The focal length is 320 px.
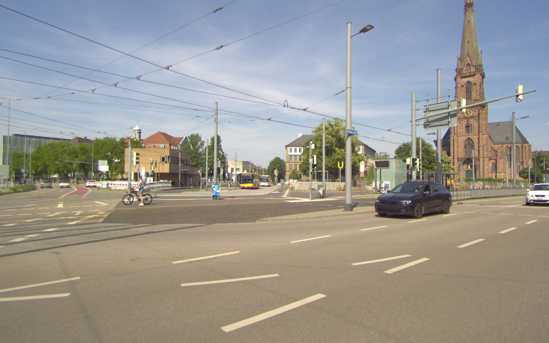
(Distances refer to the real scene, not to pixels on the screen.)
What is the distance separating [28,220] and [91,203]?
295 inches

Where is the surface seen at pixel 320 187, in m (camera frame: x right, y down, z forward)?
(4.43, 1.46, 30.48)

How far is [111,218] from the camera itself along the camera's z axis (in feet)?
40.7

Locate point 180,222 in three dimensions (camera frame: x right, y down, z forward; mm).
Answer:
(-3304, 1737, 11217)

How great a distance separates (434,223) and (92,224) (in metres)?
11.4

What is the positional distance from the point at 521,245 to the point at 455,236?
1.32 meters

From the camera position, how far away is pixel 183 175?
249ft

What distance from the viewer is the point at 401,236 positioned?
8.08m

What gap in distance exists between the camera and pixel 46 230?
9.52m

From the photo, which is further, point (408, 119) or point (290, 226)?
point (408, 119)

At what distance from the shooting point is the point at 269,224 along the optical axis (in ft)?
34.4

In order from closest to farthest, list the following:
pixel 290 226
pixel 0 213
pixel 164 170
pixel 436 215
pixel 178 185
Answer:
1. pixel 290 226
2. pixel 436 215
3. pixel 0 213
4. pixel 178 185
5. pixel 164 170

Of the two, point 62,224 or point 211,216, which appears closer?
point 62,224

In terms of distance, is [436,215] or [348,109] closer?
[436,215]

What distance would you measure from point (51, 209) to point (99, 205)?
2.49 meters

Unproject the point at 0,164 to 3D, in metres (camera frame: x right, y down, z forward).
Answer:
(-35.21, -0.83, 41.07)

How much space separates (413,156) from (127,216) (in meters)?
16.6

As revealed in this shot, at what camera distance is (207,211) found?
15.0m

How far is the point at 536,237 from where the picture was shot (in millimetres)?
7897

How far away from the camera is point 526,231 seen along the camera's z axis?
28.3ft

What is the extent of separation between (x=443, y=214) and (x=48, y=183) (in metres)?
70.5

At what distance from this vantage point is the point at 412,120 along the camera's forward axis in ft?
66.4

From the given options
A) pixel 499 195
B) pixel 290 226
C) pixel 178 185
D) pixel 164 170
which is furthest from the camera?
pixel 164 170
